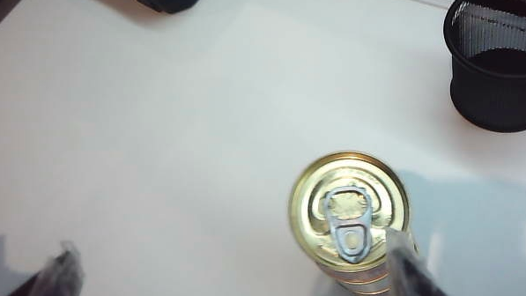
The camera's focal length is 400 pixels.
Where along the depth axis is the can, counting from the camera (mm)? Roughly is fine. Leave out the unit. 187
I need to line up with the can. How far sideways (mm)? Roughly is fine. right 44
